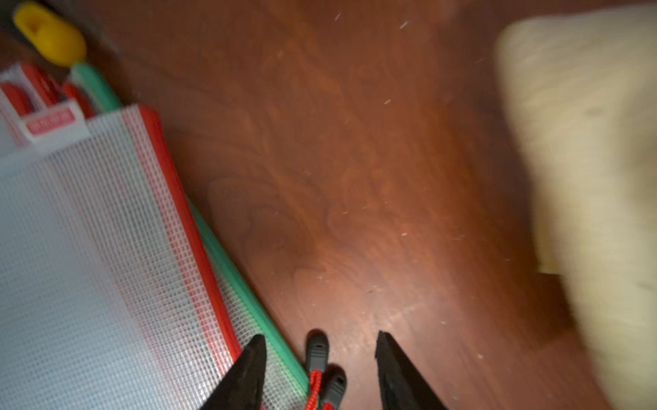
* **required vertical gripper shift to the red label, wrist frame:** 73 mm up
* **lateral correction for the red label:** 140 mm to the left
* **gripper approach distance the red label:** 67 mm
